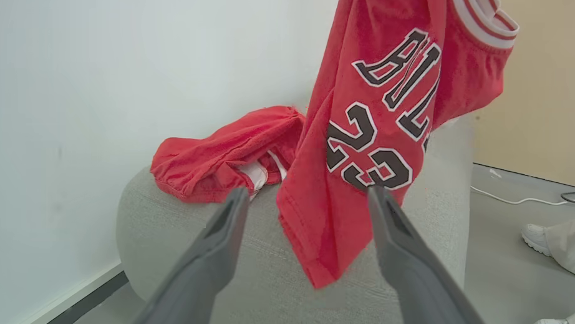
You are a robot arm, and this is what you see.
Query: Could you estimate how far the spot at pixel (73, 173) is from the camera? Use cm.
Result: 55.1 centimeters.
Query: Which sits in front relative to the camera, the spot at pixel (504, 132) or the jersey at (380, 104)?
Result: The jersey at (380, 104).
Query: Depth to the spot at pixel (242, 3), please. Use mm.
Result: 816 millimeters.
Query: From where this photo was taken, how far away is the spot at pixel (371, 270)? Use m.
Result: 0.345 meters.
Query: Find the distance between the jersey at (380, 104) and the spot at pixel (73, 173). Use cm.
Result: 55.6 centimeters.
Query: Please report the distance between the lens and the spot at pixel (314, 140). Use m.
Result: 0.278 meters.
